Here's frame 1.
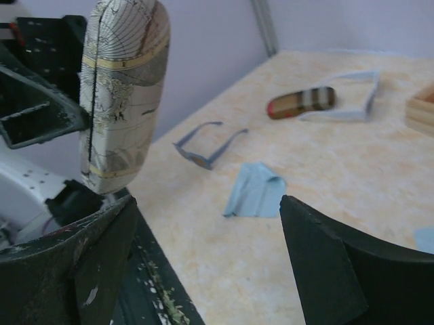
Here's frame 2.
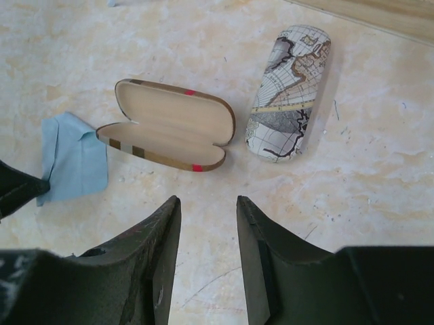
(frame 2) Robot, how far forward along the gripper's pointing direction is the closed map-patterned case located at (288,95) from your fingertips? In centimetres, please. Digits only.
14.8
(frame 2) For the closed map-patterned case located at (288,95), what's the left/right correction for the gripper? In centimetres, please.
right: 7.7
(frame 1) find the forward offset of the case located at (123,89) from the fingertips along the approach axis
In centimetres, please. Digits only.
6.7
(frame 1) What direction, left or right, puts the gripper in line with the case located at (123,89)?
left
